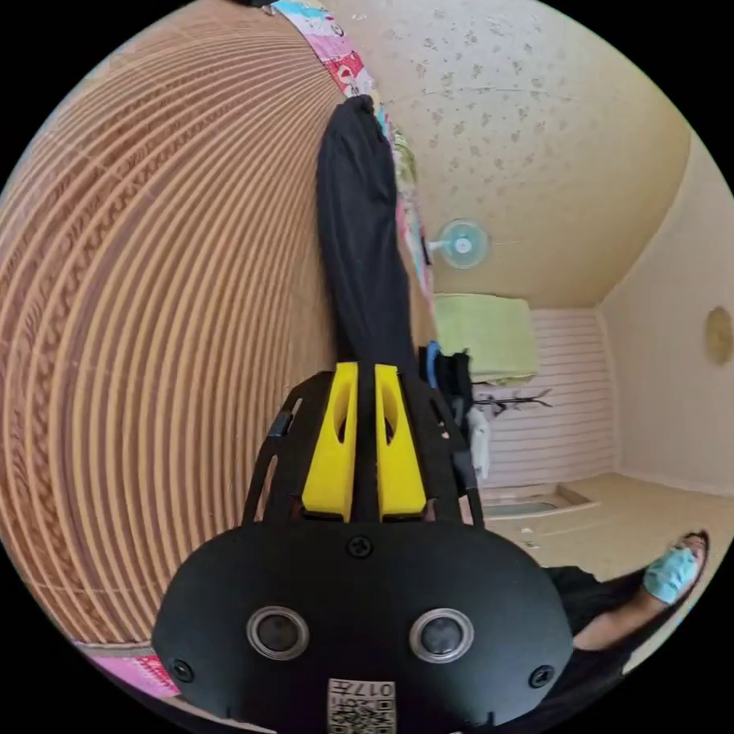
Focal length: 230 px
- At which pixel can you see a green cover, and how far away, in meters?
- column 484, row 334, 2.136 meters
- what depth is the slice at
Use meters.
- Not in view
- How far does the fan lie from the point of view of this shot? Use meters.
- 1.331 meters
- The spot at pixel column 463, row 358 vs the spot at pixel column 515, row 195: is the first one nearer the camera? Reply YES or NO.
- YES
